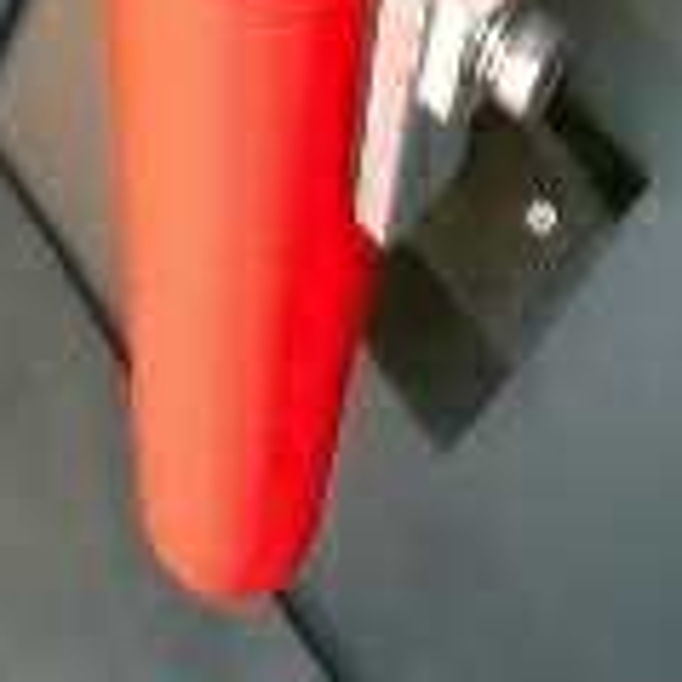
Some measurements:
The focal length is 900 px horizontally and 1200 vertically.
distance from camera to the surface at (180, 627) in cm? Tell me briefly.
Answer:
44.1 cm.
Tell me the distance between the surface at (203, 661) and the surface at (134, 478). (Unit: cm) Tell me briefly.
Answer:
approx 7.6 cm
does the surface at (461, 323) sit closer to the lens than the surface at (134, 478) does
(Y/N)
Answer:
Y
